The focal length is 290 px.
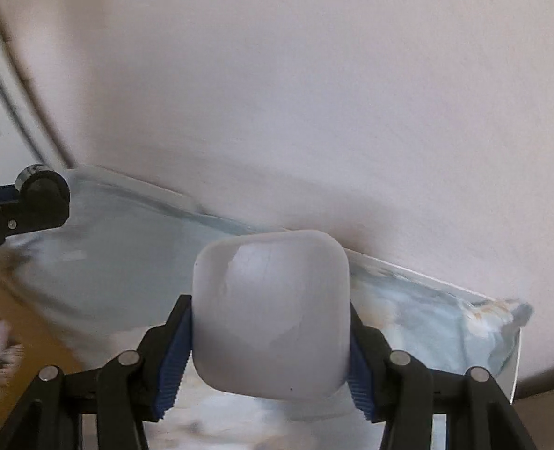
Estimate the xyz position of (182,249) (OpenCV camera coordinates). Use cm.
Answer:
(-9.9, 2.6, 29.2)

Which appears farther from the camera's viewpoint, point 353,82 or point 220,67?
point 220,67

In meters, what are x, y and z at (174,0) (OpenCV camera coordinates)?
(-0.060, -0.139, 0.129)

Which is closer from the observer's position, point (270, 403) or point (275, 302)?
point (275, 302)

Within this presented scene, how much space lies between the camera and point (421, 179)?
0.447 feet

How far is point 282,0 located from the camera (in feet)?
0.346

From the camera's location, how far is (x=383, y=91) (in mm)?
115

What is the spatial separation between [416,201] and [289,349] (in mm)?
109

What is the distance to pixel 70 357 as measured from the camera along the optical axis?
211 millimetres

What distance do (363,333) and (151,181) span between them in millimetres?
306

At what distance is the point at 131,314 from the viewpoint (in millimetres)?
249

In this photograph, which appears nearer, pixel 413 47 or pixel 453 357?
pixel 413 47

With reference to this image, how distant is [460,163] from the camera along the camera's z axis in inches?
4.54

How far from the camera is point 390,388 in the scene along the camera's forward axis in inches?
2.60

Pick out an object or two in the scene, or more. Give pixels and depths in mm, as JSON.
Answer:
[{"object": "white rounded square case", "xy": [271, 317], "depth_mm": 89}]

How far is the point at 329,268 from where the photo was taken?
0.088 meters

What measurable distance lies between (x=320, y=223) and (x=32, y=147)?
0.439m

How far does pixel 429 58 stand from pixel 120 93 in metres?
0.257
